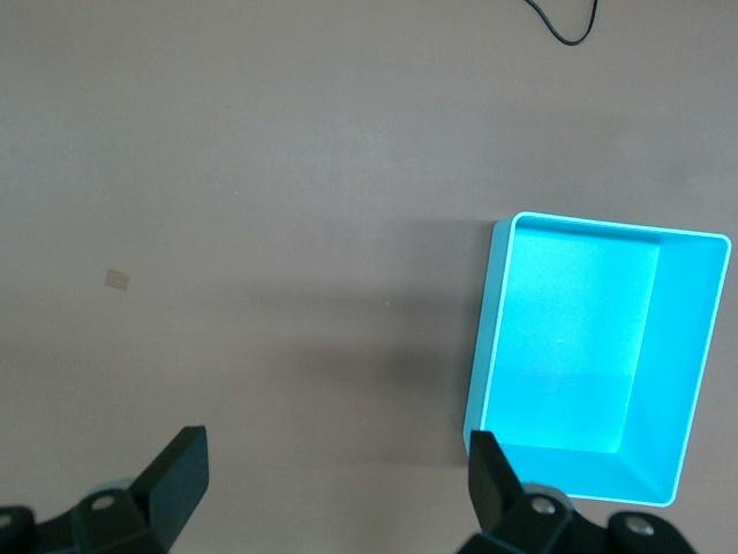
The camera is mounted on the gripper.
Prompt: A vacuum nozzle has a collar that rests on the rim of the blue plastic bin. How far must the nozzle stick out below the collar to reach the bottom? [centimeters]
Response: roughly 9.9 cm

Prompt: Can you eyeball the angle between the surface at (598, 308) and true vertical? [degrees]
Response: roughly 90°

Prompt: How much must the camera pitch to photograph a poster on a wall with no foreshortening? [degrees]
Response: roughly 83°

